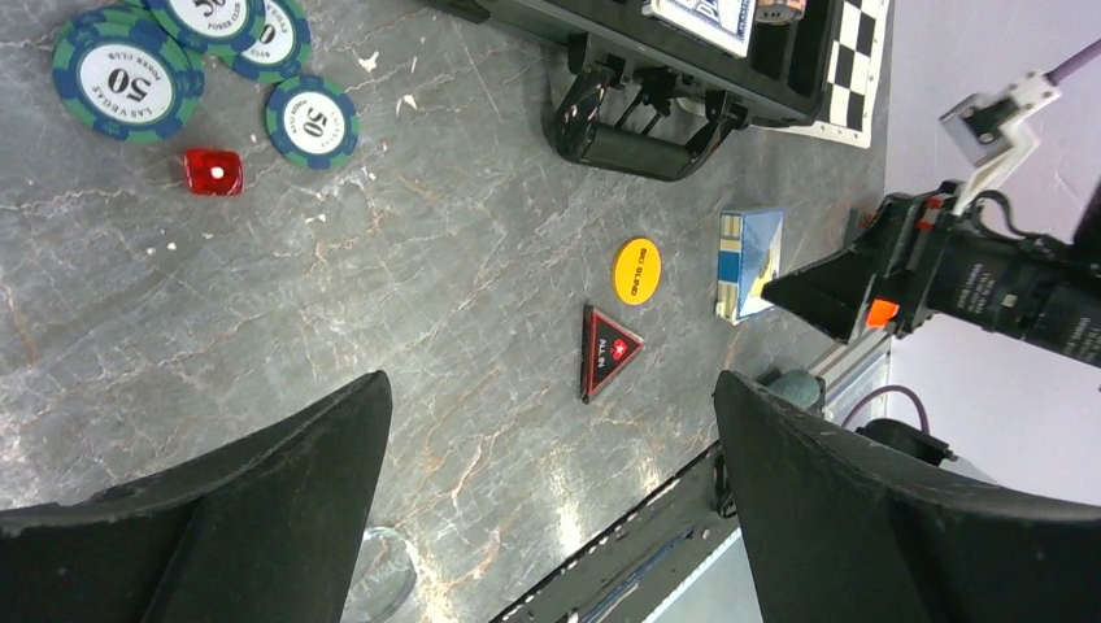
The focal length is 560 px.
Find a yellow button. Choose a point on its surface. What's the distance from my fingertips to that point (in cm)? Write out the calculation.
Where the fingertips would meet: at (552, 383), depth: about 14.9 cm
Yellow button: at (636, 269), depth: about 40.4 cm
Ahead = object depth - fingertip depth = 40.4 - 14.9 = 25.5 cm
Right of the fingertips: about 5.8 cm
Down from the fingertips: about -5.0 cm
Distance = sqrt(ahead^2 + right^2 + down^2) = sqrt(25.5^2 + 5.8^2 + (-5.0)^2) = 26.6 cm
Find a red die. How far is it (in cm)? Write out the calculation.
Location: (212, 168)
Edge pixels: (213, 149), (213, 195)
Size in the image = 195 - 149 = 46 px
Physical size: about 1.8 cm
Depth = focal length * physical size / size in the image = 560 * 1.8 / 46 = 21.9 cm
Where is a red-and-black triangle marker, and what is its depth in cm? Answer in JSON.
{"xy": [609, 343], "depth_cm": 39.3}
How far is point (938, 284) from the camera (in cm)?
35.8
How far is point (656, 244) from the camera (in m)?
0.42
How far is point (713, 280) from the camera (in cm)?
47.3
